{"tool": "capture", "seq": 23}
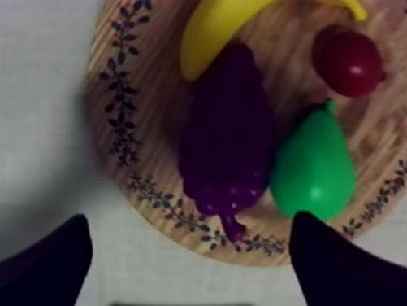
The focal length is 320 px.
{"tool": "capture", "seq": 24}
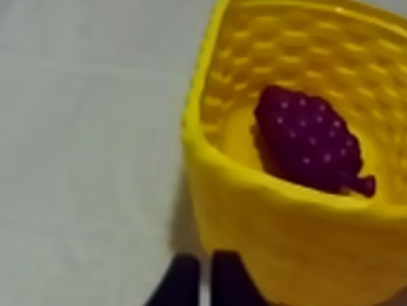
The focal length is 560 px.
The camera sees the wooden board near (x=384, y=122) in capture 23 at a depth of 0.244 m.
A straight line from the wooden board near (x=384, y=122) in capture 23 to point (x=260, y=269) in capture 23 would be 0.179 m long.
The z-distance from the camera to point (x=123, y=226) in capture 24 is 0.350 m.
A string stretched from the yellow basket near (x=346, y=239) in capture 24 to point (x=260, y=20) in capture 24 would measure 0.201 m.
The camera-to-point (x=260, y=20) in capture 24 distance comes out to 0.398 m.
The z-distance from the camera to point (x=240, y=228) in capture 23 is 0.217 m.
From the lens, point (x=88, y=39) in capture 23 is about 0.202 m away.
